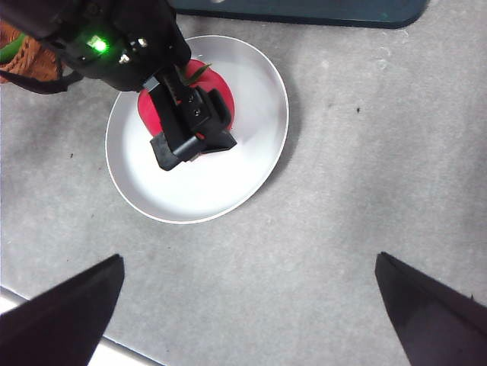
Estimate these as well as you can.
Prompt: Determine if the end effector, advanced 80 mm along its pointing direction, would still be short of the tomato at column 217, row 81.
A. No B. Yes
Response: B

Prompt: How far forward is the white plate at column 251, row 160, measured from the fingertips along where the gripper points?
A. 193 mm B. 289 mm C. 128 mm D. 434 mm
Response: A

Prompt: Give me the side offset to the tomato at column 217, row 81, measured from the fingertips.
A. 26 mm right B. 26 mm left
Response: B

